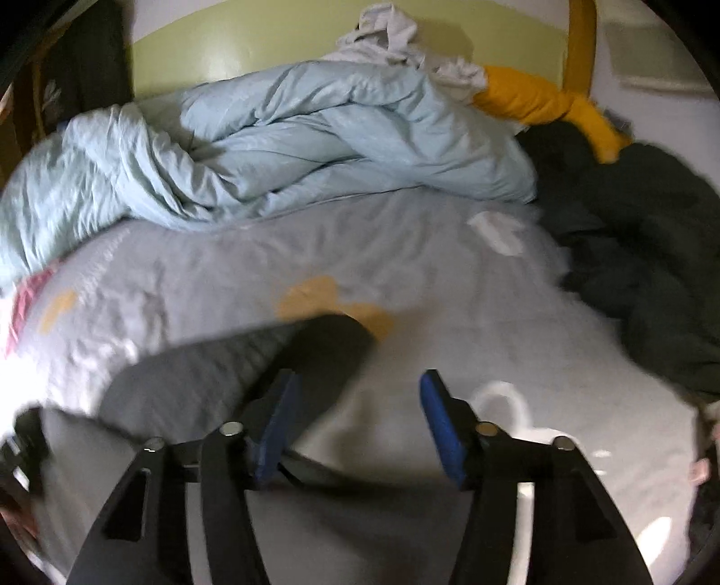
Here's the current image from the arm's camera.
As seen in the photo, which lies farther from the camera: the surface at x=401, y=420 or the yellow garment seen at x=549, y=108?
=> yellow garment seen at x=549, y=108
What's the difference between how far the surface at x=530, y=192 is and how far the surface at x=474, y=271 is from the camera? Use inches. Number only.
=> 4.7
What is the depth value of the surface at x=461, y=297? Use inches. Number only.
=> 12.4
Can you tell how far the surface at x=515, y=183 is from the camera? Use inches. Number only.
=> 17.6
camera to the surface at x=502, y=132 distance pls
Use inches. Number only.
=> 18.3
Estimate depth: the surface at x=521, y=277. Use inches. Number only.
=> 13.3
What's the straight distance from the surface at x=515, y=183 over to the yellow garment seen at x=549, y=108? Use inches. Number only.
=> 12.6
